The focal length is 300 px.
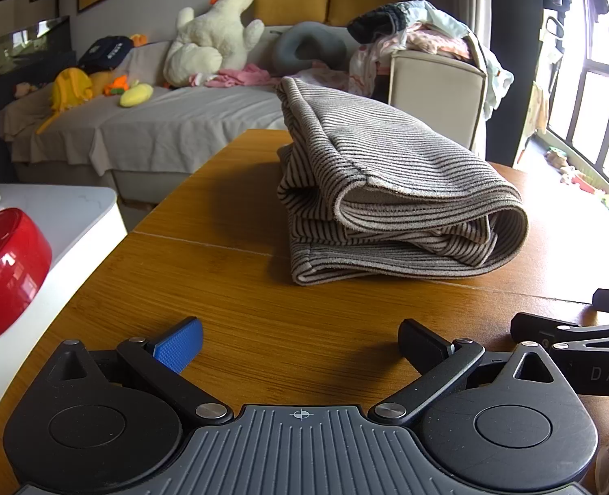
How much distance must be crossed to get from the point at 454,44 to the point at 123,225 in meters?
0.902

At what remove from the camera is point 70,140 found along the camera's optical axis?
3.342 feet

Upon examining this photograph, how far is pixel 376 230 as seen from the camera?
161 mm

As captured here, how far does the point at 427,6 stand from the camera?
53.5 cm

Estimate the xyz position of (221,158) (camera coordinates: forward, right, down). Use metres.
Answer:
(0.335, -0.096, -0.103)

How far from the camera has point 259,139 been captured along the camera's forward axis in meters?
0.386

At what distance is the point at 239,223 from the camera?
0.762 ft

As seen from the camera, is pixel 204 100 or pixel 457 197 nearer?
pixel 457 197

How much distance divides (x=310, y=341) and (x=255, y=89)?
106.0 centimetres

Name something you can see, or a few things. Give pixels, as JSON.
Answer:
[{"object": "red bowl", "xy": [3, 273]}]

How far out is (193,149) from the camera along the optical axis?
2.938ft

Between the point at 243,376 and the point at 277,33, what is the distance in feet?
4.516

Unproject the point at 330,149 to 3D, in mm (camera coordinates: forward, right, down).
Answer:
(163, 14, -54)

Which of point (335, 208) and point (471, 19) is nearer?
point (335, 208)

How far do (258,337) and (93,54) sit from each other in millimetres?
2067

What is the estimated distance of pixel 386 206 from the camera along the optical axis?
0.517 feet

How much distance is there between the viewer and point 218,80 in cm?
109.6

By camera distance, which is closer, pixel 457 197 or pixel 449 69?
pixel 457 197
